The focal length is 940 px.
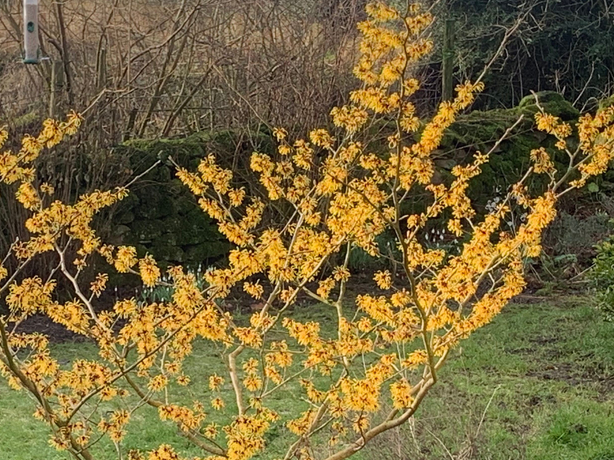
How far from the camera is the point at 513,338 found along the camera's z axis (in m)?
6.80

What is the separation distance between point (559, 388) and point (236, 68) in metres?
4.74

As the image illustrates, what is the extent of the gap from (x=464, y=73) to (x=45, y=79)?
609cm

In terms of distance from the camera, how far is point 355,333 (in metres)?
2.75

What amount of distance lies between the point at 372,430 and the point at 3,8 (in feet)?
24.4

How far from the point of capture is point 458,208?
296cm

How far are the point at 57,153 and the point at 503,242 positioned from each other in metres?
5.67

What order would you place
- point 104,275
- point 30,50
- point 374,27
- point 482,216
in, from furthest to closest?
1. point 482,216
2. point 30,50
3. point 104,275
4. point 374,27

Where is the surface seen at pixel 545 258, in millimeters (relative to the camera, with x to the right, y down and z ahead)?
(2260, 275, 9104)

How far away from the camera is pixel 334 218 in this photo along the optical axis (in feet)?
8.76

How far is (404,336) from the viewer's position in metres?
2.60

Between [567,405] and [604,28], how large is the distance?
8.36 meters

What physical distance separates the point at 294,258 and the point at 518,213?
740 centimetres

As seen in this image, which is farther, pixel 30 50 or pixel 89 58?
pixel 89 58

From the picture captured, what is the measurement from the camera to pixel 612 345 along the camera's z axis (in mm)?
6323

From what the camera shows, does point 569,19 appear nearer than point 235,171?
No

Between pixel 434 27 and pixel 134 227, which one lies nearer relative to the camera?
pixel 134 227

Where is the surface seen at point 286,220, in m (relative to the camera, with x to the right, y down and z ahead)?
(-0.15, -0.07, 7.09)

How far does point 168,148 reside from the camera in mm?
8336

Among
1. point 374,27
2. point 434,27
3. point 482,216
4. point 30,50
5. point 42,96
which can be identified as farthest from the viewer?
point 434,27

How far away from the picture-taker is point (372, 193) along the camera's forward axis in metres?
2.55

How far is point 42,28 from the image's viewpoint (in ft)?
25.9

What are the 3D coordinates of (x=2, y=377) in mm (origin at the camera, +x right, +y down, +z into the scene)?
(-1920, 931, 5742)
